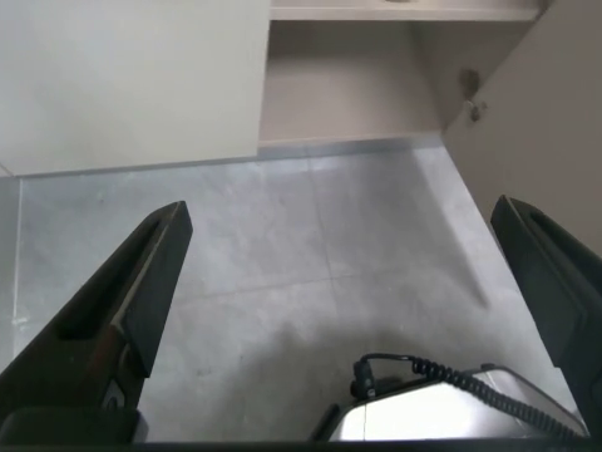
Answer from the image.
The vector from the surface at (380, 417) to the surface at (317, 308) has a length of 11.3 inches.
The distance separating the surface at (20, 300) and the surface at (565, 106) is roughly 35.8 inches.
From the lens, the surface at (380, 417) is about 19.8 inches away.
From the viewpoint of this photo, the surface at (317, 308) is 30.3 inches away.
The direct distance between the surface at (529, 29) and the surface at (536, 381) works out to 25.9 inches.
Judging by eye, the surface at (529, 29) is 23.8 inches from the camera.
The surface at (536, 381) has a depth from the camera of 32.0 inches.
